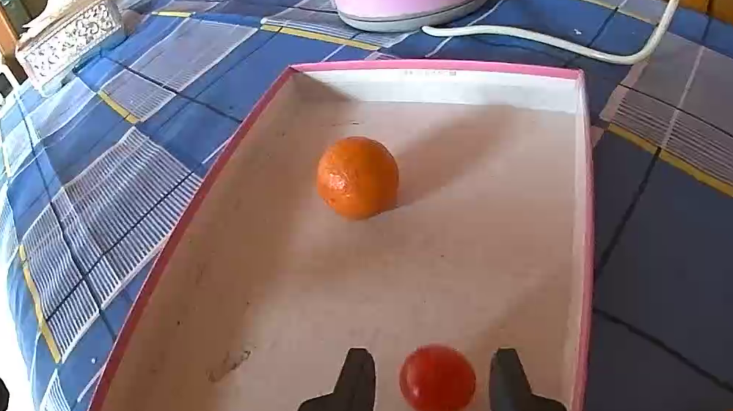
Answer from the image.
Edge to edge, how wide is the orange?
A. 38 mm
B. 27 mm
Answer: A
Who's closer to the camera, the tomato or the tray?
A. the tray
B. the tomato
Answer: B
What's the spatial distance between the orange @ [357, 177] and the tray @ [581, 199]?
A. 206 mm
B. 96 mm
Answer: B
